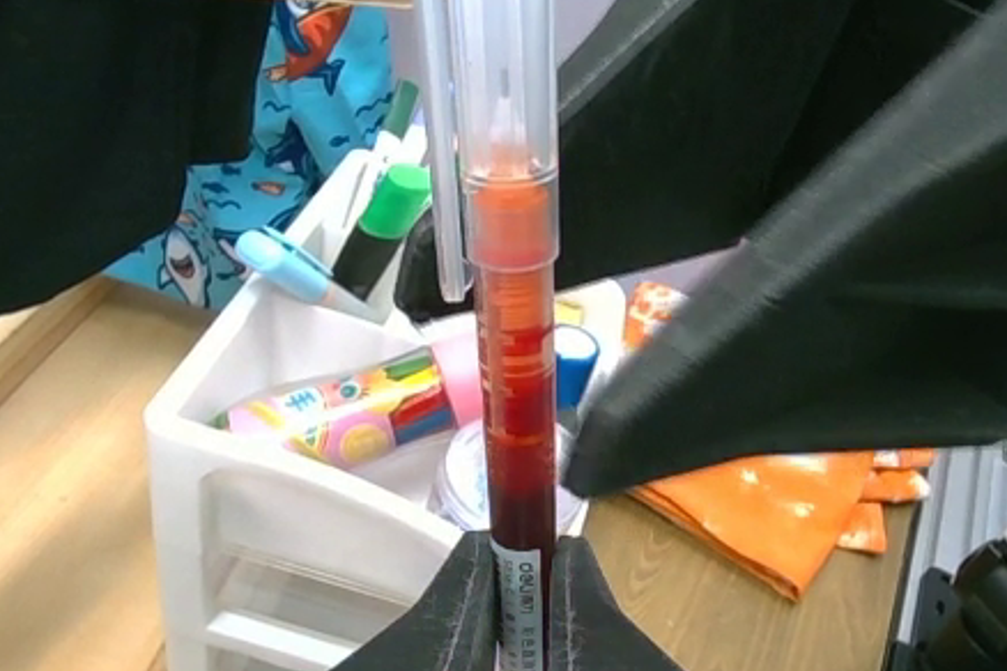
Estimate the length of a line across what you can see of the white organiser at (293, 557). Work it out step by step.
True size ≈ 10.7 cm
Edges: (152, 487), (423, 505)
Size in pixels = √((423 − 152)² + (505 − 487)²) = 272 px
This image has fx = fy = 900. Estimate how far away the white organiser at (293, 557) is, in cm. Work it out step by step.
Distance from the camera = focal length × true size / size in pixels = 900 × 10.7 / 272 = 35.4 cm
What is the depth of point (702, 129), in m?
0.131
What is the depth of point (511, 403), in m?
0.114
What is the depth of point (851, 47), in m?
0.140
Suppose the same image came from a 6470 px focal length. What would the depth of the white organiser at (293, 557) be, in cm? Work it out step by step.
Distance from the camera = focal length × true size / size in pixels = 6470 × 10.7 / 272 = 254.5 cm
